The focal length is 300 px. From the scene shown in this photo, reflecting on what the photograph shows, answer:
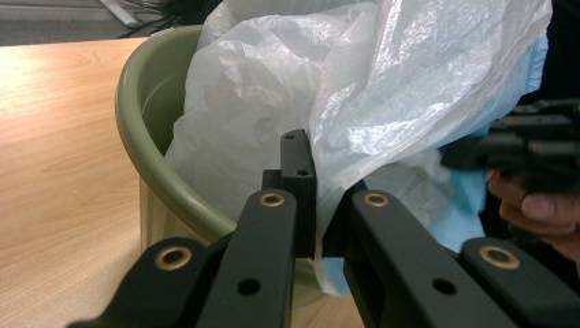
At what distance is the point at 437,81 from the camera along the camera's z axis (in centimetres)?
10.2

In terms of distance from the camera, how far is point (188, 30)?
20.5 centimetres

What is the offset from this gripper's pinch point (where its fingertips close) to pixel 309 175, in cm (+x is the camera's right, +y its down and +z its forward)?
(0.1, 0.8, -2.3)

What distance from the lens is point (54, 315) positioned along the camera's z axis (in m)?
0.227

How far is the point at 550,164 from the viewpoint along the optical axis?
167mm

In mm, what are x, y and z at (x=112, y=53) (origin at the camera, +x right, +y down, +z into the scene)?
(-279, -174, 465)

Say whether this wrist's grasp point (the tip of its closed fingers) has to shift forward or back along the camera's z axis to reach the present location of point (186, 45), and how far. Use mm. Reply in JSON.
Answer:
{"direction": "forward", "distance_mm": 101}

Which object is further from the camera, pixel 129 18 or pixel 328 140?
pixel 129 18

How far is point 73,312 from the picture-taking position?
0.233 m

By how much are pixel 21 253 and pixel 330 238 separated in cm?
28.8

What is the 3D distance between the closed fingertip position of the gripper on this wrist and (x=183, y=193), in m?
0.051

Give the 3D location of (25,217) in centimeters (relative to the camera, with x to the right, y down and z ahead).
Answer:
(-23.6, 4.8, 26.3)

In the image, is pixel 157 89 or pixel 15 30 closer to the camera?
pixel 157 89

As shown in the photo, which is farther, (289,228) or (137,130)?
(137,130)

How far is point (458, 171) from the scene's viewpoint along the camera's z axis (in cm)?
17.7

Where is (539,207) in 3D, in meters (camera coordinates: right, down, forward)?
(0.158, 0.027, 0.185)

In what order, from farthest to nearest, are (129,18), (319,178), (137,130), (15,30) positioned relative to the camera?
(129,18) > (15,30) > (137,130) > (319,178)

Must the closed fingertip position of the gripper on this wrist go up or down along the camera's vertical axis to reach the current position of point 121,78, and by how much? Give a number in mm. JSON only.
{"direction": "up", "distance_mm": 38}

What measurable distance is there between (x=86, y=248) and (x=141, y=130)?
20.4 centimetres

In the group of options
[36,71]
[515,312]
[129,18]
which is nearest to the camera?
[515,312]

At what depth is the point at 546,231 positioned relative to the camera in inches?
8.60

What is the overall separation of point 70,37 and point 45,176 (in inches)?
58.05

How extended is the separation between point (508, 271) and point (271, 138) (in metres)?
0.099

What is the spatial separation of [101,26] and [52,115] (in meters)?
1.533

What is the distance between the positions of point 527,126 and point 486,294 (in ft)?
0.618

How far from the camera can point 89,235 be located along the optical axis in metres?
0.275

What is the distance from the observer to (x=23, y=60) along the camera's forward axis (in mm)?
380
